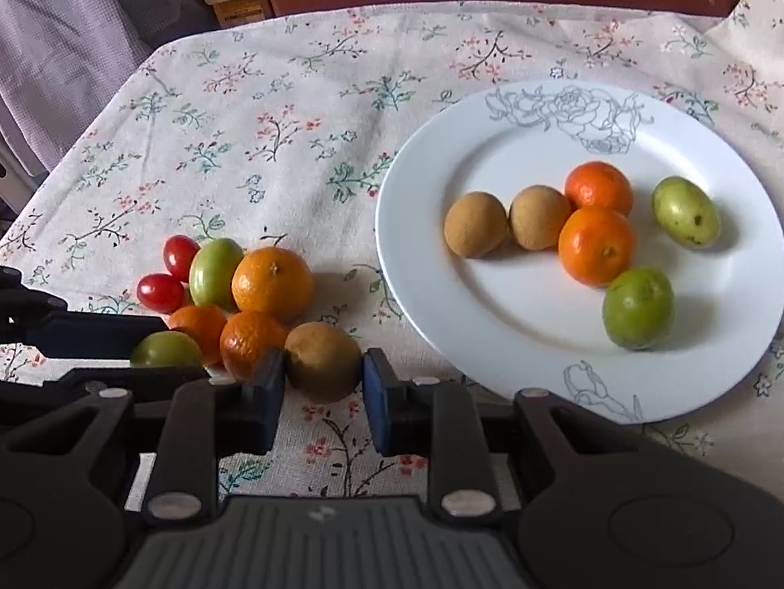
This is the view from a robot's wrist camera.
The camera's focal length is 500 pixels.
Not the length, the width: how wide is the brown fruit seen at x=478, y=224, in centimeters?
2.9 centimeters
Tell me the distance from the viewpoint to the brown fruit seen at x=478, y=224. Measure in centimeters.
19.9 centimeters
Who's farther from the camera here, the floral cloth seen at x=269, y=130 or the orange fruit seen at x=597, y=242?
the floral cloth
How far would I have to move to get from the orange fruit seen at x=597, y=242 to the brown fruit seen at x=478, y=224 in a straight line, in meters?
0.050 meters
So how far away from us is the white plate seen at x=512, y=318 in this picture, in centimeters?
18.9 centimeters
